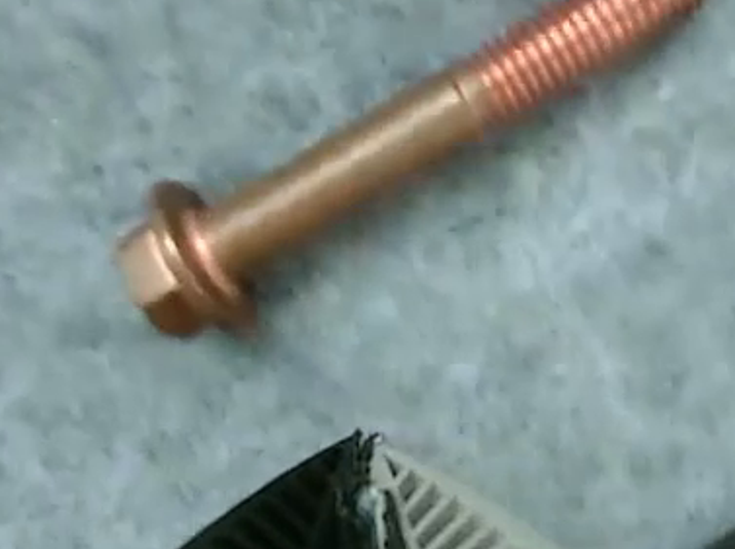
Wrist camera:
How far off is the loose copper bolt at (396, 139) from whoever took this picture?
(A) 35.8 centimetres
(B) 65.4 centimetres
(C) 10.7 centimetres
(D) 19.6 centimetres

(C)

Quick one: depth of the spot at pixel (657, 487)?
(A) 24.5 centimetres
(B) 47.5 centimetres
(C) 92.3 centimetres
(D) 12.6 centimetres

(D)

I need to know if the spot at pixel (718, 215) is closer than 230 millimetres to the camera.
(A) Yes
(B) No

(A)

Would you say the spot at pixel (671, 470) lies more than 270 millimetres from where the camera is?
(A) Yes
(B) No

(B)

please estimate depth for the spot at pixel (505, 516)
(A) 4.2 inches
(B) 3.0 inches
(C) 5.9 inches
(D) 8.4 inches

(A)

